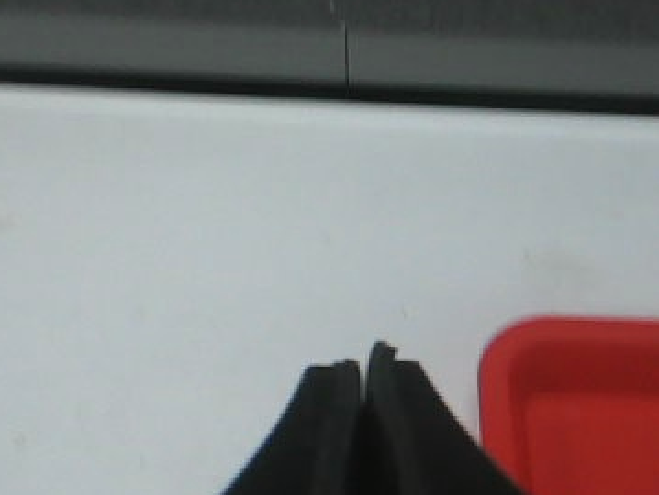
Prompt: How far is the spot at pixel 542,299 from where the picture was taken?
Response: Depth: 46.4 cm.

Prompt: Range to the spot at pixel 6,261?
Response: Approximately 49.4 cm.

Prompt: In this picture, how far from the camera is the spot at pixel 551,17?
Response: 50.9 cm, roughly.

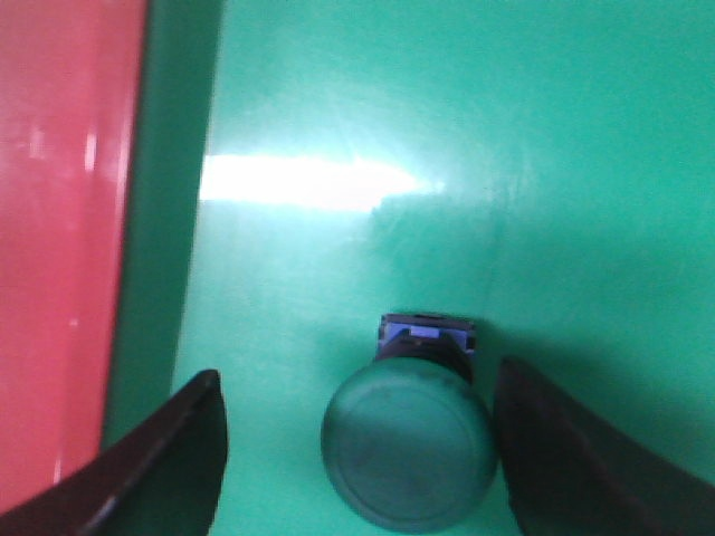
Prompt: How far is the spot at pixel 476,34 from where the picture was taken?
Response: Depth: 18.5 cm.

Prompt: Range to the spot at pixel 322,195?
Response: Approximately 19.1 cm.

Prompt: In this picture, how far from the camera is the spot at pixel 666,178?
Response: 18.1 cm, roughly.

